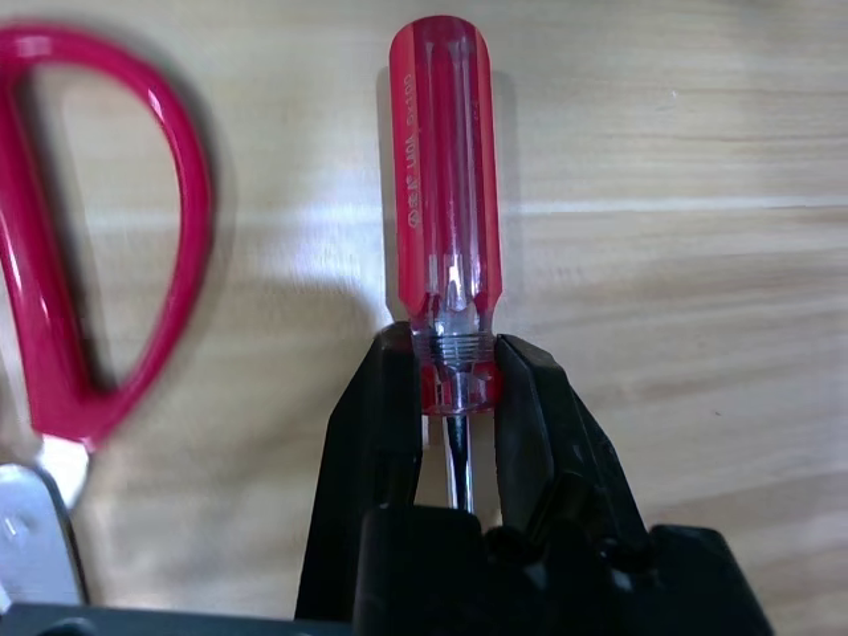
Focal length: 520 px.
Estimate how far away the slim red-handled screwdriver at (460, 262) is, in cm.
11.0
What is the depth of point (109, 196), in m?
0.117
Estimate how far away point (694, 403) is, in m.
0.135
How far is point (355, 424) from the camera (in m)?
0.090
